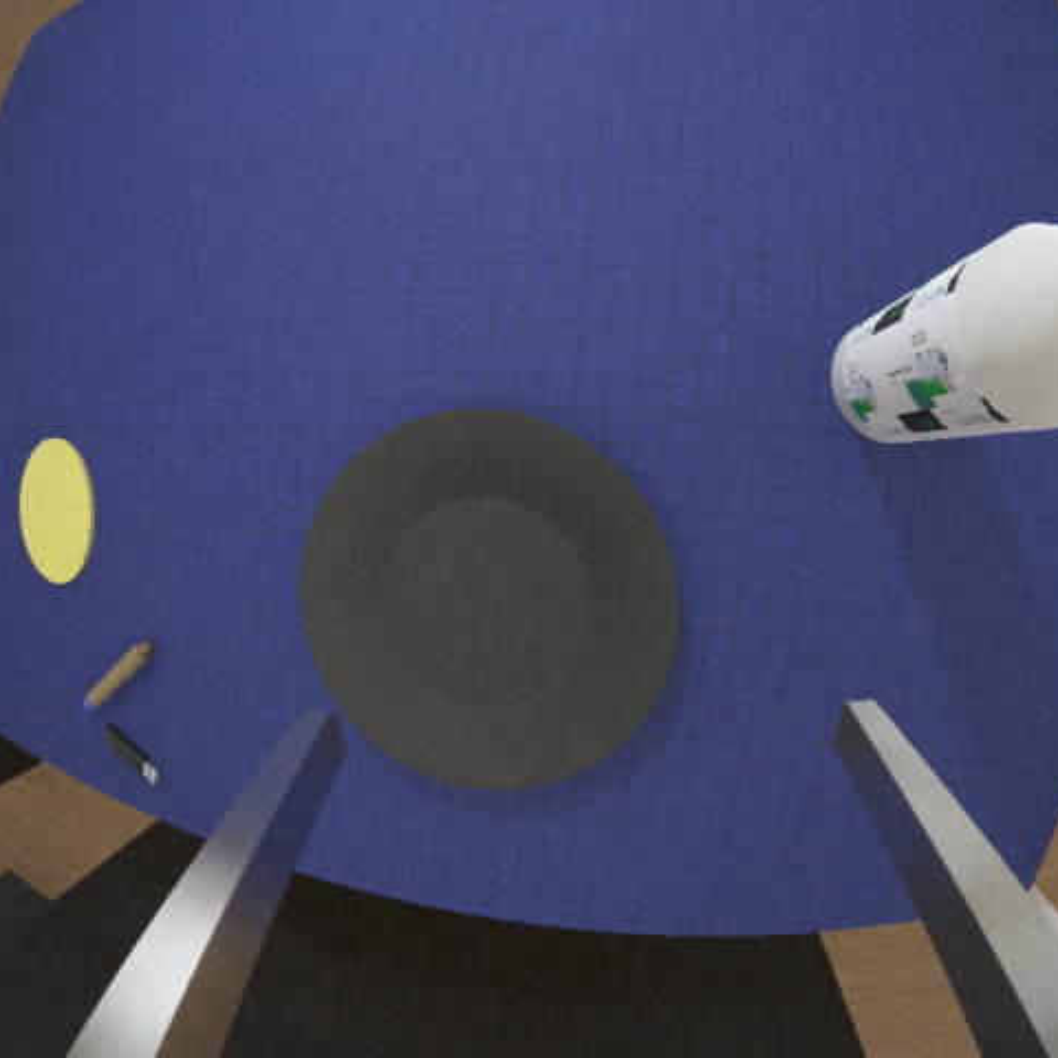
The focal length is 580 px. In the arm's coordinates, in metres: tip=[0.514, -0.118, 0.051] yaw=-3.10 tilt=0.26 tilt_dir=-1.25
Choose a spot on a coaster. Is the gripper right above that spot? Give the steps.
Coaster: pixel (58, 510)
Spot straight below the gripper: (609, 597)
Offset right in the image: about -0.365 m
Offset up in the image: about 0.046 m
Image right, in the arm's axes = (cos(yaw), sin(yaw)) = (cos(-3.10), sin(-3.10)) = (-0.999, -0.042)
Image up, in the arm's axes = (-sin(yaw), cos(yaw)) = (0.042, -0.999)
Move = offset right * image right + offset up * image up = -0.365 * (-0.999, -0.042) + 0.046 * (0.042, -0.999) = (0.367, -0.031) m
New position = tip + move = (0.514, -0.118) + (0.367, -0.031) = (0.881, -0.149) m
Distance to move = sqrt(0.367^2 + (-0.031)^2) = 0.368 m
Lined up (within 0.02 m)? 0.368 >= 0.02, so no
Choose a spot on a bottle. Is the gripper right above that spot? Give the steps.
Bottle: pixel (1039, 329)
Spot straight below the gripper: (609, 597)
Offset right in the image: about 0.111 m
Offset up in the image: about 0.090 m
Image right, in the arm's axes = (cos(yaw), sin(yaw)) = (cos(-3.10), sin(-3.10)) = (-0.999, -0.042)
Image up, in the arm's axes = (-sin(yaw), cos(yaw)) = (0.042, -0.999)
Move = offset right * image right + offset up * image up = 0.111 * (-0.999, -0.042) + 0.090 * (0.042, -0.999) = (-0.107, -0.095) m
New position = tip + move = (0.514, -0.118) + (-0.107, -0.095) = (0.407, -0.213) m
Distance to move = sqrt((-0.107)^2 + (-0.095)^2) = 0.143 m
Lined up (within 0.02 m)? 0.143 >= 0.02, so no
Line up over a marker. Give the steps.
Marker: pixel (117, 675)
Spot straight below the gripper: (609, 597)
Offset right in the image: about -0.307 m
Offset up in the image: about -0.058 m
Image right, in the arm's axes = (cos(yaw), sin(yaw)) = (cos(-3.10), sin(-3.10)) = (-0.999, -0.042)
Image up, in the arm's axes = (-sin(yaw), cos(yaw)) = (0.042, -0.999)
Move = offset right * image right + offset up * image up = -0.307 * (-0.999, -0.042) + (-0.058) * (0.042, -0.999) = (0.304, 0.071) m
New position = tip + move = (0.514, -0.118) + (0.304, 0.071) = (0.818, -0.047) m
Distance to move = sqrt(0.304^2 + 0.071^2) = 0.312 m
Lined up before moving (within 0.02 m)? 0.312 >= 0.02, so no
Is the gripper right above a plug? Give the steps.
Plug: pixel (131, 752)
Spot straight below the gripper: (609, 597)
Offset right in the image: about -0.316 m
Offset up in the image: about -0.116 m
Image right, in the arm's axes = (cos(yaw), sin(yaw)) = (cos(-3.10), sin(-3.10)) = (-0.999, -0.042)
Image up, in the arm's axes = (-sin(yaw), cos(yaw)) = (0.042, -0.999)
Move = offset right * image right + offset up * image up = -0.316 * (-0.999, -0.042) + (-0.116) * (0.042, -0.999) = (0.311, 0.129) m
New position = tip + move = (0.514, -0.118) + (0.311, 0.129) = (0.825, 0.011) m
Distance to move = sqrt(0.311^2 + 0.129^2) = 0.337 m
Lined up (within 0.02 m)? 0.337 >= 0.02, so no
